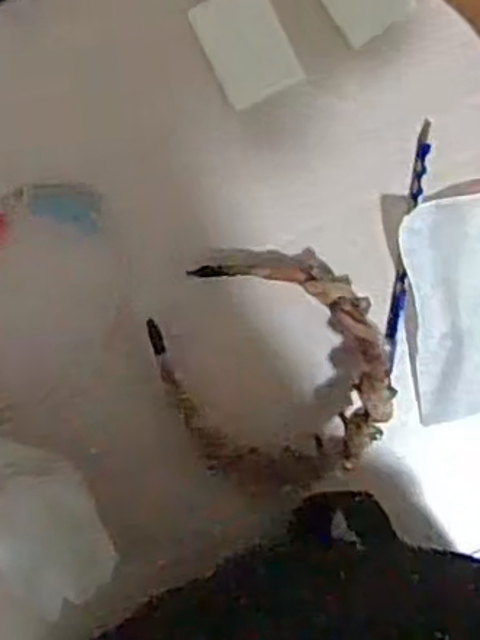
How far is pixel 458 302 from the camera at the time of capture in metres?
0.620

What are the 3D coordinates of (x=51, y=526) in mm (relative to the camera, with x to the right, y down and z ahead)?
(-128, 138, 616)

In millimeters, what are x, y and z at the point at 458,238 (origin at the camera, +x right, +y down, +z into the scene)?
(148, -56, 606)

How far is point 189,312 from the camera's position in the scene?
0.602 meters

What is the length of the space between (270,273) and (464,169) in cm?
15.1

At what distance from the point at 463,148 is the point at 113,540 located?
358mm

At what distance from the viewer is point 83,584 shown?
0.614 meters

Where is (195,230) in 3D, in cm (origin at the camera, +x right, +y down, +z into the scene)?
(-3.0, -6.1, 59.1)

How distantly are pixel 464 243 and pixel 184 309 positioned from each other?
19.5 cm

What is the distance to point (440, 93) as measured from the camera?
586 mm

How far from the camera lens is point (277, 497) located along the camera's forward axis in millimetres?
622

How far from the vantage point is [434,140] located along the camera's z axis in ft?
1.948

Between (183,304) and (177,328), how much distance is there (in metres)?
0.017

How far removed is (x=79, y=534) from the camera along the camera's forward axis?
2.040ft

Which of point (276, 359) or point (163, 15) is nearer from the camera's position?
point (163, 15)

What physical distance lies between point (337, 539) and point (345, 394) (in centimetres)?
9.6

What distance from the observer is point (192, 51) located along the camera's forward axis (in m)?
0.561

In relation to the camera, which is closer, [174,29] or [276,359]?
[174,29]

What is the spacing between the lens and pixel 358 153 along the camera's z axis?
0.591 meters

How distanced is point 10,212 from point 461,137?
0.306 m
